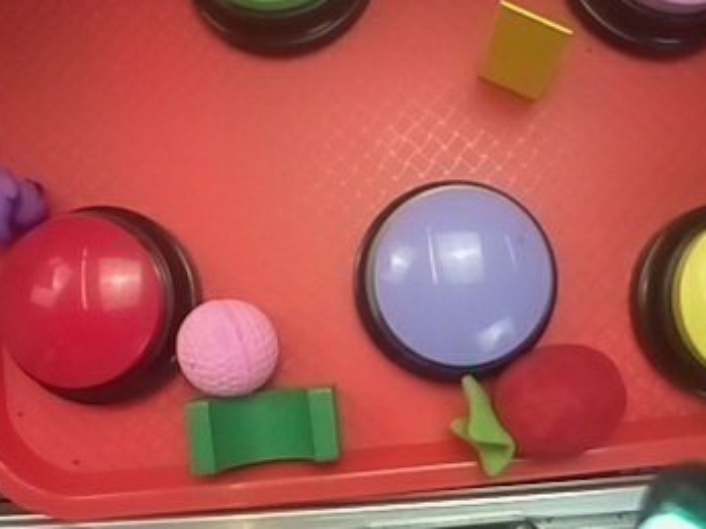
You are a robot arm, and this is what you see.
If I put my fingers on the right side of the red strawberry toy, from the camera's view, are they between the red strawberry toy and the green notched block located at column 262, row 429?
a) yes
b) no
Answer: b
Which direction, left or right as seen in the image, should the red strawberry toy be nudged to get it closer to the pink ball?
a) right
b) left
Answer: b
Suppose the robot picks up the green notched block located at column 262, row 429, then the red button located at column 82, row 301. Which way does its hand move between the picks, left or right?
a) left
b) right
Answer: a
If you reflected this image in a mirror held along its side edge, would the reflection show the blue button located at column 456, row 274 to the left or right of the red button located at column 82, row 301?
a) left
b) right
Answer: a
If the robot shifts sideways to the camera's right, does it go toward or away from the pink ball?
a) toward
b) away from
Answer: b
